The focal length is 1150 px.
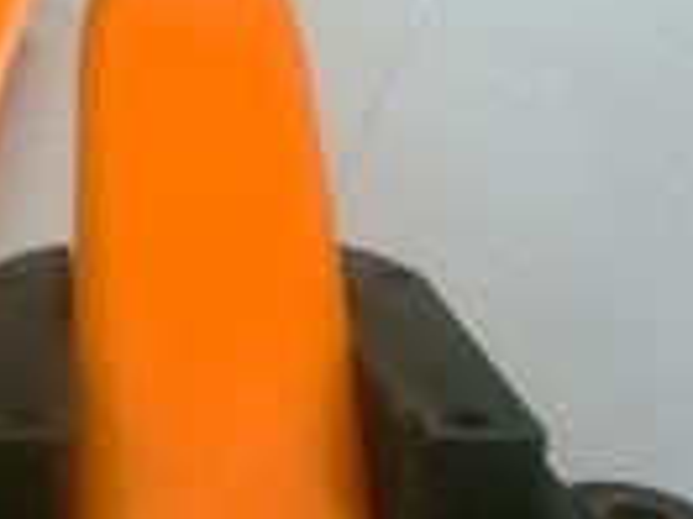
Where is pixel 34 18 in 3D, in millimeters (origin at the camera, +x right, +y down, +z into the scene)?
(-76, -60, 272)

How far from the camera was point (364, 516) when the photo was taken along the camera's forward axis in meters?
0.083

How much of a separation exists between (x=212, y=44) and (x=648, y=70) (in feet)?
0.615

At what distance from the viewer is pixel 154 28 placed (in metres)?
0.109

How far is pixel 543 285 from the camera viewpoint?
0.235 m

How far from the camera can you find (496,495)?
7.8cm

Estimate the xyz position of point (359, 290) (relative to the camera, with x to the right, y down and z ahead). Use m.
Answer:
(0.001, 0.003, 0.098)

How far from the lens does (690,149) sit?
10.34 inches

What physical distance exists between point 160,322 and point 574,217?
17.1 centimetres

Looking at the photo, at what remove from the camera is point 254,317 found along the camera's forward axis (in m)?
0.089

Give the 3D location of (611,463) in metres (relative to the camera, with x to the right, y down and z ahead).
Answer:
(0.044, 0.036, 0.212)

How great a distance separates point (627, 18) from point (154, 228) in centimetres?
21.7

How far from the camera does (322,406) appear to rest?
86mm

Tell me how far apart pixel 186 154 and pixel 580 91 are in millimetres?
188

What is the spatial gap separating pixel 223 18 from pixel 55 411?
0.159 feet

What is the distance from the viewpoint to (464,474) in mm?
77

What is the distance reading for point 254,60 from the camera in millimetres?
107
